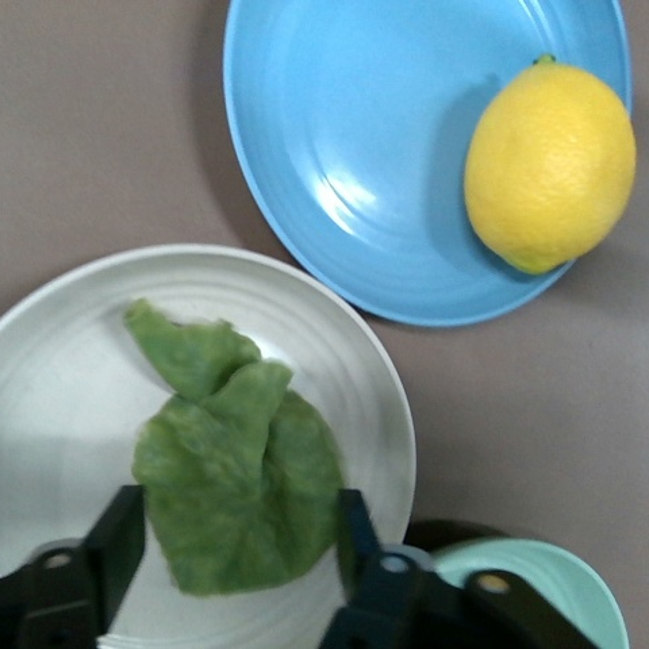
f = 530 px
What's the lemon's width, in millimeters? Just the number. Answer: 70
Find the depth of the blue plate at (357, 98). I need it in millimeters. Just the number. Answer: 228
